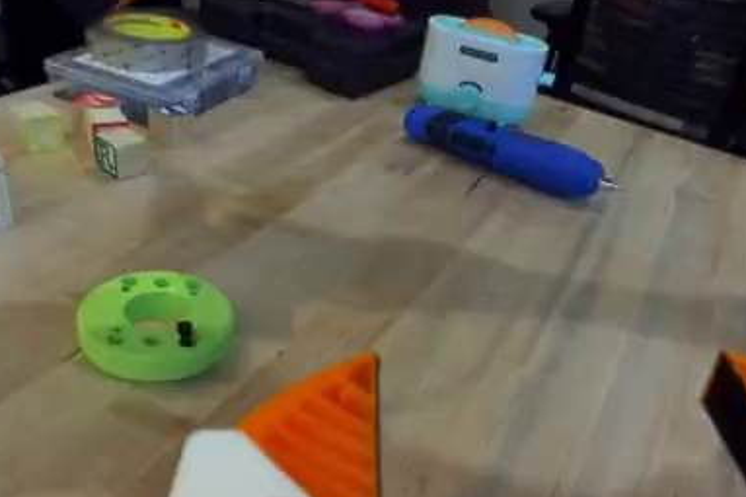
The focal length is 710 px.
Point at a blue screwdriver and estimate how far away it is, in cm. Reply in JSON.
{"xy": [554, 166], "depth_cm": 66.7}
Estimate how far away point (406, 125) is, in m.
0.722
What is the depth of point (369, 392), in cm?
16.5
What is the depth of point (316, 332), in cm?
46.0
